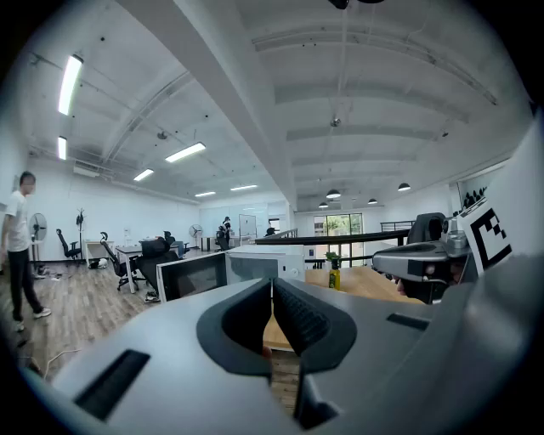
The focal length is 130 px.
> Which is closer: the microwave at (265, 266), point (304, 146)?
microwave at (265, 266)
